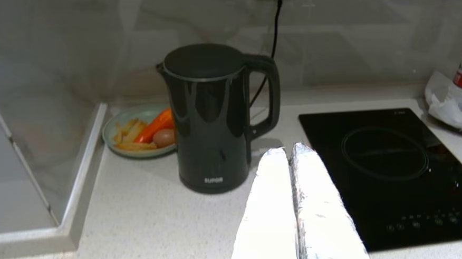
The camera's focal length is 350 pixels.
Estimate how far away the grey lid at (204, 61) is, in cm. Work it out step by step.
Physical size ~ 12.7 cm
Edge pixels: (164, 61), (243, 61)
Size in the image = 243 - 164 = 79 px
Distance = focal length * physical size / size in the image = 350 * 12.7 / 79 = 56.3 cm
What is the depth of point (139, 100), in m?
0.852
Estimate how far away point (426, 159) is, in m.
0.751
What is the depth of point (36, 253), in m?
0.538
